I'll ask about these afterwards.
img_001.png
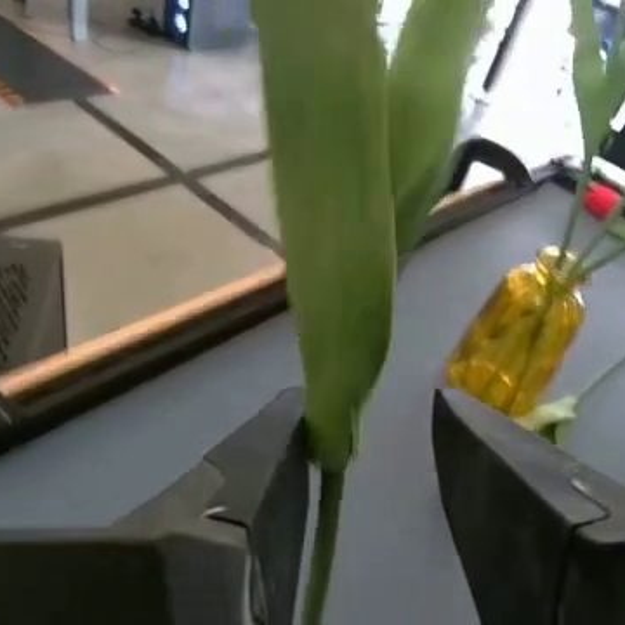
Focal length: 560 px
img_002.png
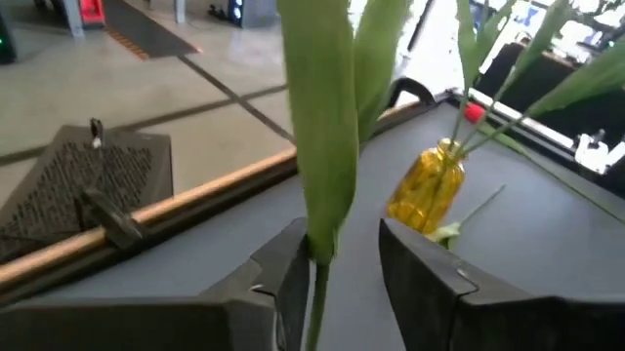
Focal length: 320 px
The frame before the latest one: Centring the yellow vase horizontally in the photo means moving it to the left.
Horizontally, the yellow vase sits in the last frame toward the right.
